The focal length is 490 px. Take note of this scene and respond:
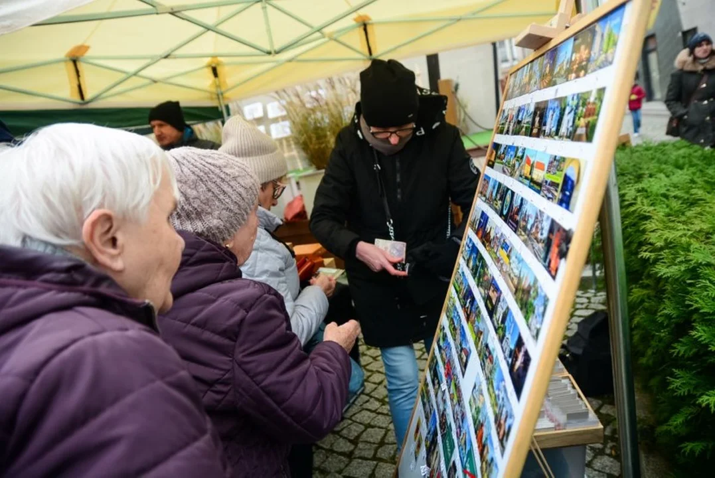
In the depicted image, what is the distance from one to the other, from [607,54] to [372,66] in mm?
1540

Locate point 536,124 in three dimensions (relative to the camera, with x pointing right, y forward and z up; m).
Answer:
(0.39, 1.07, 0.25)

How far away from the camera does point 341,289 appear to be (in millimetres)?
2939

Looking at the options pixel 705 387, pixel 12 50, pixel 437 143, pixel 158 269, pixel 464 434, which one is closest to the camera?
pixel 158 269

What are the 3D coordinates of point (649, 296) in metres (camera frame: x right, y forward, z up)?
(1.44, 2.41, -0.28)

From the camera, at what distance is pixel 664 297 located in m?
1.98

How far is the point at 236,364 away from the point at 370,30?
162 inches

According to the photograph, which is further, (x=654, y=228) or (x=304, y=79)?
(x=304, y=79)

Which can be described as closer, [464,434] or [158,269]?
[158,269]

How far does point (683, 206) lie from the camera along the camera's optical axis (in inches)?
95.4

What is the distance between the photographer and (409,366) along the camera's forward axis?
2293 millimetres

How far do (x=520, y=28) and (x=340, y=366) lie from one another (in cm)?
409

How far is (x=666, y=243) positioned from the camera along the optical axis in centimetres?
212

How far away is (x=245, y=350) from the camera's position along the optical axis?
1068 mm

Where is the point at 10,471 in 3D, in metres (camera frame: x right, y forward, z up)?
(-0.40, 0.57, -0.27)

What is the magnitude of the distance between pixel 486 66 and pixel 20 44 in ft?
27.9

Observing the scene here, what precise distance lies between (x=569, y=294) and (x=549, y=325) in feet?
0.19

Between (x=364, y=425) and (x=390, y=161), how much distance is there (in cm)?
183

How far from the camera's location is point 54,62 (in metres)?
3.91

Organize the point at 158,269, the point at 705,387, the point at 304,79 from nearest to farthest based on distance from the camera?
the point at 158,269, the point at 705,387, the point at 304,79

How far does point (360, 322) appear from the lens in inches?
98.3

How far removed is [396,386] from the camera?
2314 millimetres

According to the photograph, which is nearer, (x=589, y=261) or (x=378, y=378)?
(x=378, y=378)
